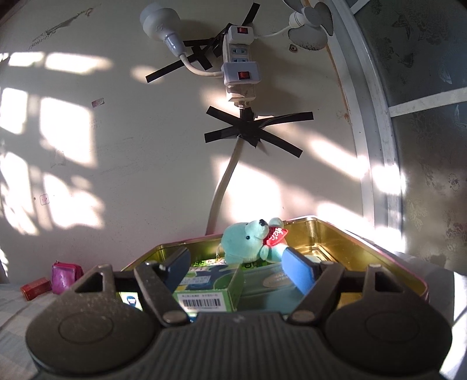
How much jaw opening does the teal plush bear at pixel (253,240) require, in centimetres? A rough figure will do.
6 centimetres

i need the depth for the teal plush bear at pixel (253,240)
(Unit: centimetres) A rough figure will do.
32 centimetres

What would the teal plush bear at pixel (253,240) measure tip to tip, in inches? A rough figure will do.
4 inches

